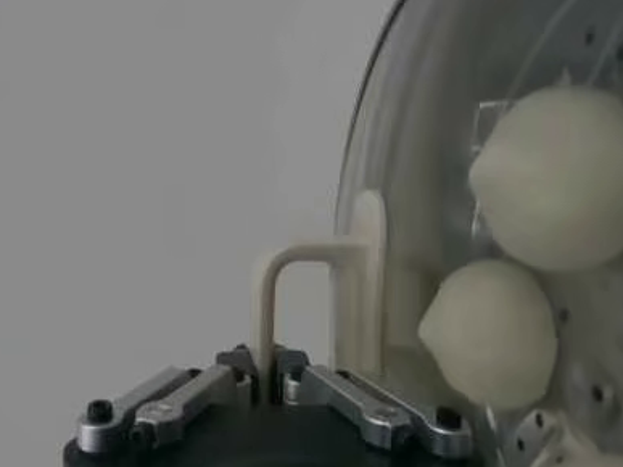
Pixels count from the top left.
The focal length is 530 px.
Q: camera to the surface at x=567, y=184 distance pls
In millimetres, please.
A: 217 millimetres, roughly.
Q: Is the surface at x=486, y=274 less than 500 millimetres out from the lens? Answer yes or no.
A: yes
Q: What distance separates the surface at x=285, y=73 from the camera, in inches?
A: Around 20.2 inches.
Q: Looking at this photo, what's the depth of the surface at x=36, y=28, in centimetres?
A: It's about 48.2 centimetres away.
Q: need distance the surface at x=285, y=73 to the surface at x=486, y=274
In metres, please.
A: The distance is about 0.300 metres.
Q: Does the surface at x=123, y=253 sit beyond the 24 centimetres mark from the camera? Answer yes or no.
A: yes
